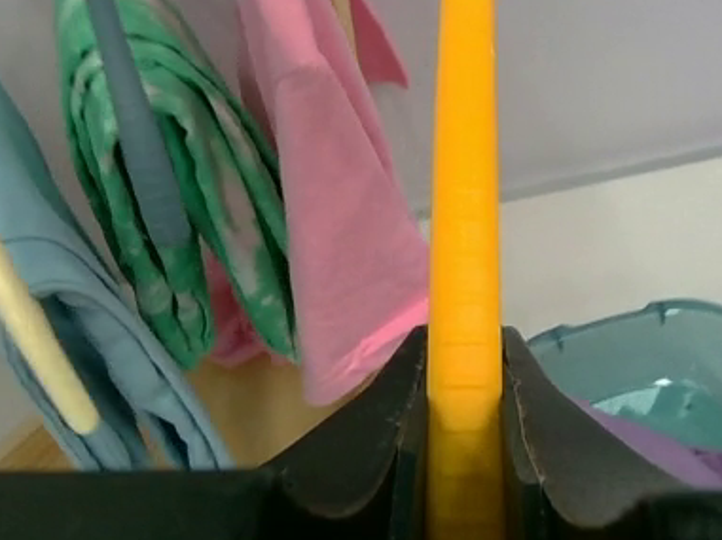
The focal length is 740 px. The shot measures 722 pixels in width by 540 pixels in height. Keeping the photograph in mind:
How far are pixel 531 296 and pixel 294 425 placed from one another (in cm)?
27.3

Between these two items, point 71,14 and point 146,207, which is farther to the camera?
point 71,14

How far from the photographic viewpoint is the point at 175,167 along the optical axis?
389 millimetres

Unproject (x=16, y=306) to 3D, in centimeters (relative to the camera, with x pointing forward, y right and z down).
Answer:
(26.5, -11.5, 1.2)

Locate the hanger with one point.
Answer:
(463, 135)

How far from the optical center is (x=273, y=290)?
1.473 ft

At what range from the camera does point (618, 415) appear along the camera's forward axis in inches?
25.61

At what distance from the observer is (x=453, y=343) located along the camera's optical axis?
0.10 metres

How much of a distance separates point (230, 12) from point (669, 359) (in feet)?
1.65

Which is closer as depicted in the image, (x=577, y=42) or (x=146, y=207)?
(x=146, y=207)

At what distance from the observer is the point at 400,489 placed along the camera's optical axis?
7.9 centimetres

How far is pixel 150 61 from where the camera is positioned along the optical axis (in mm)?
378

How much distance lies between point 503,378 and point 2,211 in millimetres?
292

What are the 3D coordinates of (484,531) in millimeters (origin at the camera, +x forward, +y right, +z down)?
(93, 16, 33)

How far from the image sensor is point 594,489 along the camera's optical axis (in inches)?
2.86

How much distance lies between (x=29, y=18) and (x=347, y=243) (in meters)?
0.44

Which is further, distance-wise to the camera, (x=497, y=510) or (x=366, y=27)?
(x=366, y=27)

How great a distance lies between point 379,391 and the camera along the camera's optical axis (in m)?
0.11
